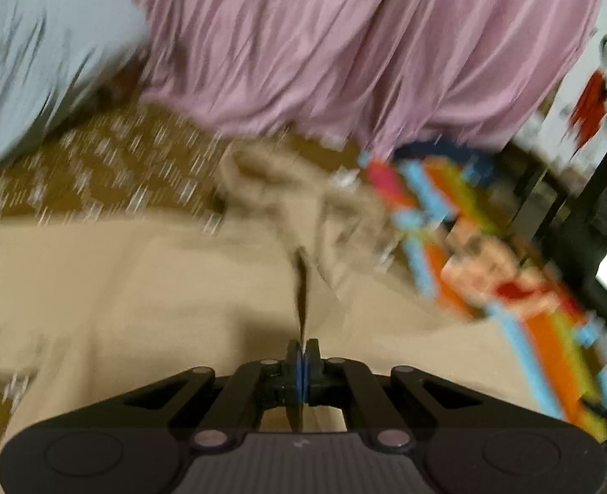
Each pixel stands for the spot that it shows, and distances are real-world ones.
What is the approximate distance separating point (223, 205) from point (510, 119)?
1.348 m

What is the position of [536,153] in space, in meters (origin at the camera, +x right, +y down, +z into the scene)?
(0.954, -0.408, 0.982)

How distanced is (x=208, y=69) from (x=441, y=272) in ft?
2.776

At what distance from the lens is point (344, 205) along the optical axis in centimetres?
50.5

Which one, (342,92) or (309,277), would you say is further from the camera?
(342,92)

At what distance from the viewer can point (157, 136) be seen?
1.813 feet

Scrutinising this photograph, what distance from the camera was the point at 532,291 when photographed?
20.54 inches

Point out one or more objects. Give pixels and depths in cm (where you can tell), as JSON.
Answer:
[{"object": "brown patterned cover", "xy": [89, 174], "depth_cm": 39.6}, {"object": "large beige garment", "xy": [123, 283], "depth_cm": 27.8}, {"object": "grey pillow", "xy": [26, 73]}, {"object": "pink curtain", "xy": [341, 56], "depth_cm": 87.2}]

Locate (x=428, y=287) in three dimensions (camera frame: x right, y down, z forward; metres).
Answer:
(0.204, 0.063, 0.477)

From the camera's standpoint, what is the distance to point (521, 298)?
1.710 ft

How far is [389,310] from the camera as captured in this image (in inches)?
15.03

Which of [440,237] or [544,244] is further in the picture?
[544,244]

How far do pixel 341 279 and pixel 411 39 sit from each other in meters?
1.000

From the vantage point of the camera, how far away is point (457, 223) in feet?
2.343

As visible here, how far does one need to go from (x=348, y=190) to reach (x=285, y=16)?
1.868ft

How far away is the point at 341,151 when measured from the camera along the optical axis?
847mm

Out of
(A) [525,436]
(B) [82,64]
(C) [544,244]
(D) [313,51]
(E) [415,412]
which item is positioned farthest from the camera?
(C) [544,244]

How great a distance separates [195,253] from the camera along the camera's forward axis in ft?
1.143
